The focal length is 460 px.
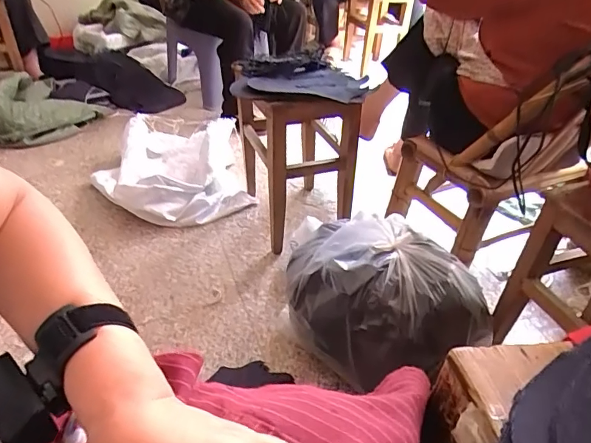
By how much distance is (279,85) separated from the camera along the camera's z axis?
1004mm

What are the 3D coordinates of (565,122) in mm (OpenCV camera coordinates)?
(535, -197, 911)

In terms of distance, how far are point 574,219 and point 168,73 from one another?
1.66 metres

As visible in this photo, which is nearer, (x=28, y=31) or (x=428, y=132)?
(x=428, y=132)

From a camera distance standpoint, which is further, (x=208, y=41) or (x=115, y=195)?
(x=208, y=41)

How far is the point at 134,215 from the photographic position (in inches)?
48.25

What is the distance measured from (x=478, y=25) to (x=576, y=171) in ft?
1.38

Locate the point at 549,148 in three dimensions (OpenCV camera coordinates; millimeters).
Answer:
(547, -156, 989)

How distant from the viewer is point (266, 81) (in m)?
1.00

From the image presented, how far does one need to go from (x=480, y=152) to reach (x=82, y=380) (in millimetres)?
945

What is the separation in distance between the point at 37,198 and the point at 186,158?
1139mm

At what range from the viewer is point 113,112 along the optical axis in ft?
5.55

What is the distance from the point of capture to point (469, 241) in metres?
1.07

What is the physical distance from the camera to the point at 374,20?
2087 mm

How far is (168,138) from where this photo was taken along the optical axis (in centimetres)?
150.5

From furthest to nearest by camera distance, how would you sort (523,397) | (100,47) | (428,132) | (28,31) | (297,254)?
(100,47), (28,31), (428,132), (297,254), (523,397)

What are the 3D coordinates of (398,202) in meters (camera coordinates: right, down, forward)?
(0.290, -0.052, 1.288)

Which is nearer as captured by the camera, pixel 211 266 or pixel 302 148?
pixel 211 266

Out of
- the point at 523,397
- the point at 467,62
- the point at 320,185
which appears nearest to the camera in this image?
the point at 523,397

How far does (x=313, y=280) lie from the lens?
2.672 ft

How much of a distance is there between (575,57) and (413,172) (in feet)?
1.54

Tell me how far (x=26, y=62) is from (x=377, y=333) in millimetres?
1758

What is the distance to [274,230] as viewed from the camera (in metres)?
1.18
